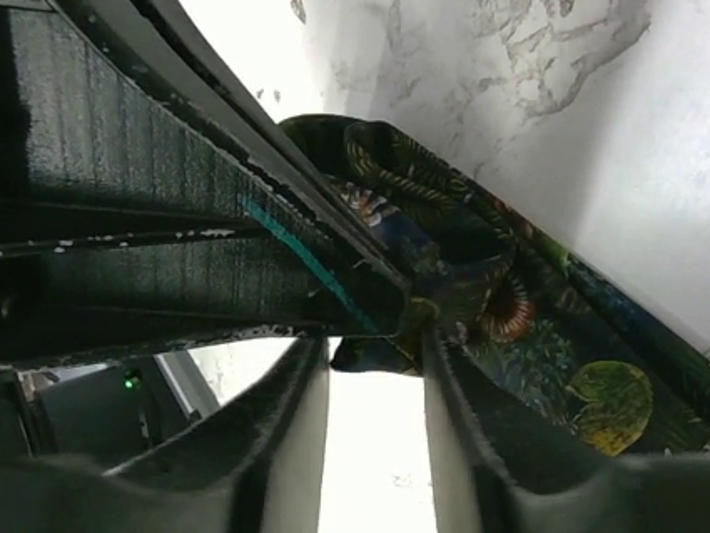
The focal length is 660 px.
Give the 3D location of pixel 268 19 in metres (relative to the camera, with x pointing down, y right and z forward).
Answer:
(-0.085, -0.030, 0.224)

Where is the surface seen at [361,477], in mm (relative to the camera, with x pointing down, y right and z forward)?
(77, 3, 241)

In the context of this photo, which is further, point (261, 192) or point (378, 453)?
point (378, 453)

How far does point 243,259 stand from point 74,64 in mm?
43

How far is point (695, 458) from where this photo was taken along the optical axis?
0.03 meters

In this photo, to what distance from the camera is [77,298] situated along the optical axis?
0.12 m

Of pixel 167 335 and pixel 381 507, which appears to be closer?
pixel 167 335

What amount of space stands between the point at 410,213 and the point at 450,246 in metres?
0.01

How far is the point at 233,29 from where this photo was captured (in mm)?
246

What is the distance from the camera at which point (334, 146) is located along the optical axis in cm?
16.6

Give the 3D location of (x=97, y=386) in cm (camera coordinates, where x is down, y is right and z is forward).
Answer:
(7.2, -15.5, 40.2)

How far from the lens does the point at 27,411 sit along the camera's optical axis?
381 mm

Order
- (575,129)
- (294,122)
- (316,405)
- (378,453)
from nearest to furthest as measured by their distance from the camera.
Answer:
(316,405)
(575,129)
(294,122)
(378,453)

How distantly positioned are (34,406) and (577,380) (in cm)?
34.5

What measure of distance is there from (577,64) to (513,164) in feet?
0.09

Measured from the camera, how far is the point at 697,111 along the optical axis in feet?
0.37

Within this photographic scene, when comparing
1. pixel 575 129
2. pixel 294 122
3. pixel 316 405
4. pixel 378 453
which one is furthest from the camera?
pixel 378 453

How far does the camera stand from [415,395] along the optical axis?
0.666ft

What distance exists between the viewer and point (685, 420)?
0.12m

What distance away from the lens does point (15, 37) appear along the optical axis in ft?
0.31

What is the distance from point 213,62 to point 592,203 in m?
0.08

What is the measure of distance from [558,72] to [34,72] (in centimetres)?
9.8
